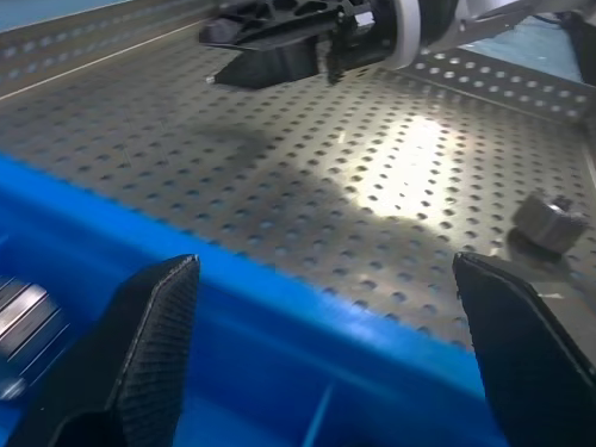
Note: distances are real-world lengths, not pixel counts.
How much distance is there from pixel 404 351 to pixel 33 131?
0.242m

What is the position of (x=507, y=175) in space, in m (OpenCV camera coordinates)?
(0.152, -0.035, 0.344)

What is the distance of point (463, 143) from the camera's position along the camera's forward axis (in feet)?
1.228

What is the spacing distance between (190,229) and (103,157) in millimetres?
76

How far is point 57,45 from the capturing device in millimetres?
323

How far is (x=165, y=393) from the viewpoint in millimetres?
76

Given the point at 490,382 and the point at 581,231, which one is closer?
the point at 490,382

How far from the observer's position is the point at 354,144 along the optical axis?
0.336 m

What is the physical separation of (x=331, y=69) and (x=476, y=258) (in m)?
0.212

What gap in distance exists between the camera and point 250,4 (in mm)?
240

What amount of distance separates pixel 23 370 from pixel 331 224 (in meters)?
0.161

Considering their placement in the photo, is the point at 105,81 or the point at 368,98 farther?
the point at 368,98

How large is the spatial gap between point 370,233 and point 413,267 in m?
0.031

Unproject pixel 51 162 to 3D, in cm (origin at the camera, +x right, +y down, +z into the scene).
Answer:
(-13.3, -3.3, 24.4)

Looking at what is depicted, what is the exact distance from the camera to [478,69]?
0.463m

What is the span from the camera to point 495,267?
91mm

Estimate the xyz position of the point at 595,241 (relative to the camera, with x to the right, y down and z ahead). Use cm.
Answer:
(18.8, 1.1, 29.9)

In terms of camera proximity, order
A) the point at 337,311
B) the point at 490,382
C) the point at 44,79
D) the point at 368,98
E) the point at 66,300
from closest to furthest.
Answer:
the point at 490,382 → the point at 337,311 → the point at 66,300 → the point at 44,79 → the point at 368,98

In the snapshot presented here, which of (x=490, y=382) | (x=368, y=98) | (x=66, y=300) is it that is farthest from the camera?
(x=368, y=98)

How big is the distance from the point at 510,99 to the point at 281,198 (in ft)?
1.024

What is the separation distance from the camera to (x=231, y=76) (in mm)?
314

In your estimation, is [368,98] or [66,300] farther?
[368,98]

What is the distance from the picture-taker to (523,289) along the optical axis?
0.265 feet
